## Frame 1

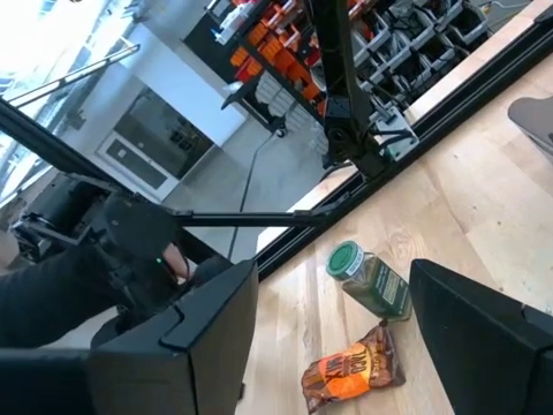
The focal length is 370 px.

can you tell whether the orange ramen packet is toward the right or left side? Right.
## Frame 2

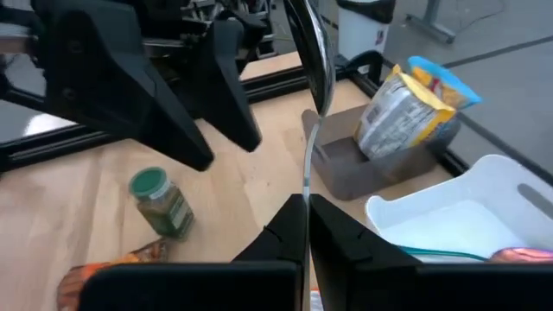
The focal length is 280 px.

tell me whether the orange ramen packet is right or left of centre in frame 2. Left.
